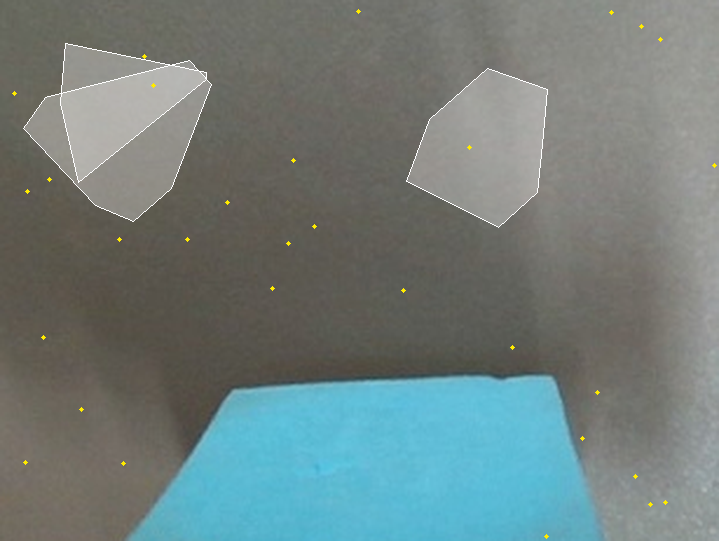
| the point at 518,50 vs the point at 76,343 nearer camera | the point at 518,50 |
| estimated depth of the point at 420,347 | 17.1 centimetres |
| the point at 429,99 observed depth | 16.1 centimetres |
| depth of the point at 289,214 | 17.0 centimetres |
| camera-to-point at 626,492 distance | 16.8 centimetres |
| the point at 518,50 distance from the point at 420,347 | 5.7 centimetres |
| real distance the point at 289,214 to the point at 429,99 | 3.4 centimetres |
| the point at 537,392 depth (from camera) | 15.6 centimetres |
